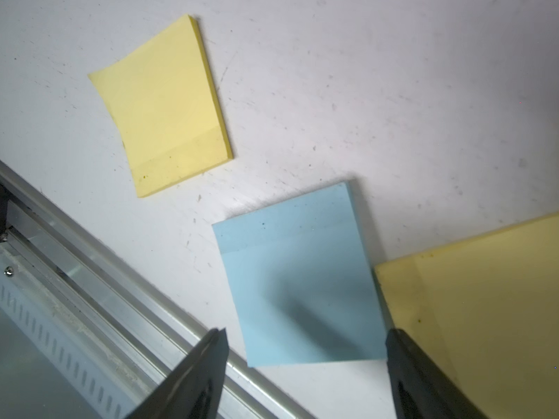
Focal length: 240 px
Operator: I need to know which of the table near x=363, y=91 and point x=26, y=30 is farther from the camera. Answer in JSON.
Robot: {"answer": "point x=26, y=30"}
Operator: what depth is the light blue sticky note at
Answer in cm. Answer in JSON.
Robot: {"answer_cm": 11.7}
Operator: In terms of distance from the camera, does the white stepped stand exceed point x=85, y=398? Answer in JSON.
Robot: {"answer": null}
